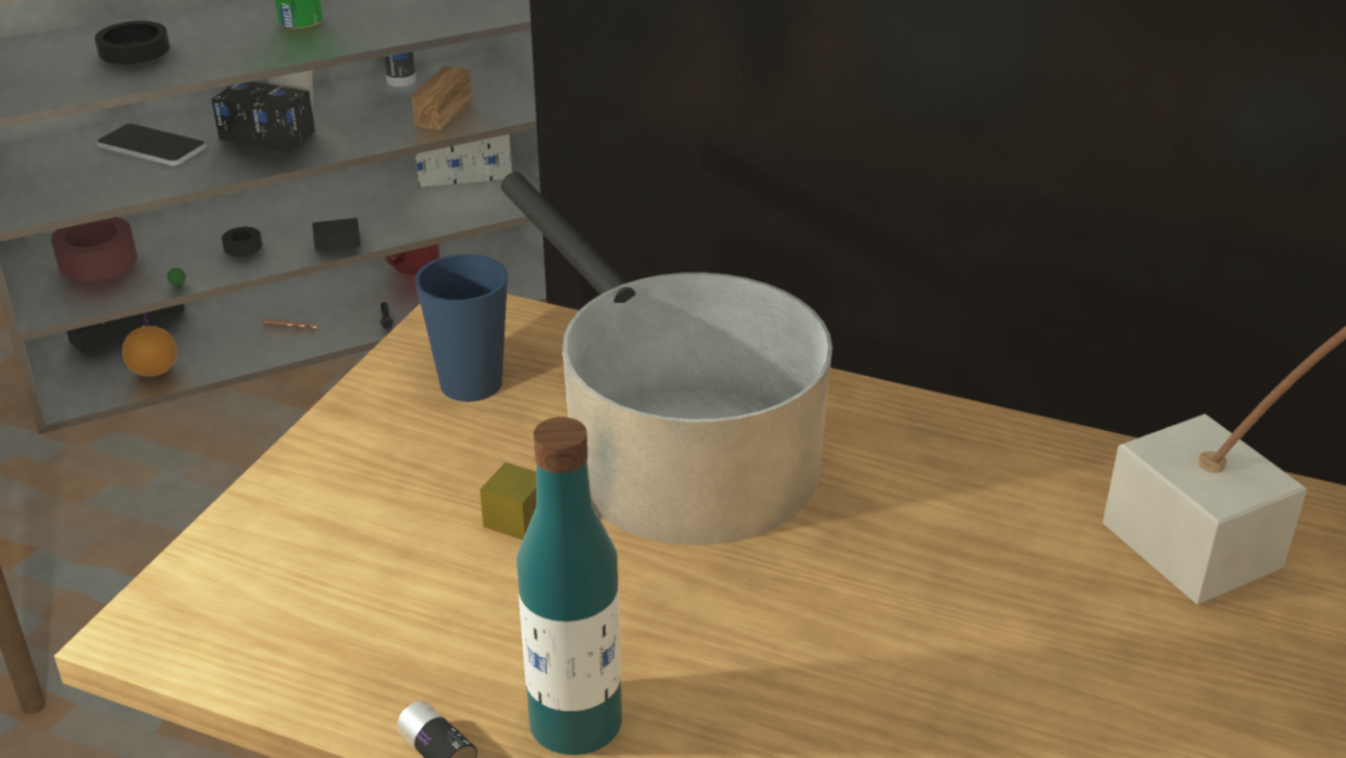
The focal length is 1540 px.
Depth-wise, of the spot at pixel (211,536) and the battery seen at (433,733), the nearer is the battery seen at (433,733).
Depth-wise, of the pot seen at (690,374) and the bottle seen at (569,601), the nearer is the bottle.
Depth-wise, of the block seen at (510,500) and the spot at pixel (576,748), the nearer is the spot at pixel (576,748).
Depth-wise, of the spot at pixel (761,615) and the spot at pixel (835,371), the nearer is the spot at pixel (761,615).
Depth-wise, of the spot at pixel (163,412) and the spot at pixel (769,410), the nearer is the spot at pixel (769,410).
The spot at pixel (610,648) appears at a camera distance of ninety-four centimetres.
